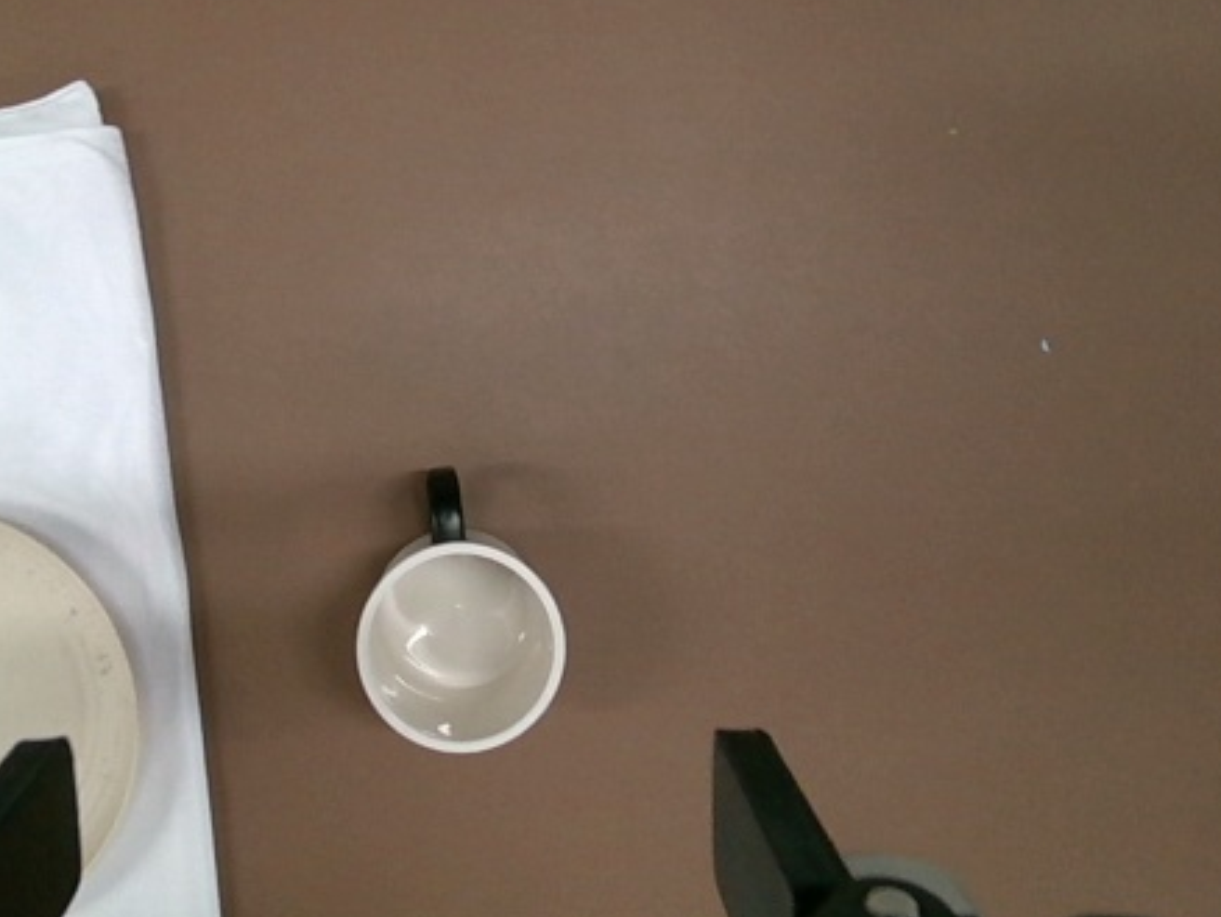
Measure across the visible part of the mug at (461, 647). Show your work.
Physical size: about 10.0 cm
Endpoints: (391, 560), (525, 728)
Apparent size = sqrt((525 - 391)^2 + (728 - 560)^2) = 215 px
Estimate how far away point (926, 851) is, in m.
0.577
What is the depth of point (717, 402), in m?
0.579
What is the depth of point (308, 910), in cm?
56.9
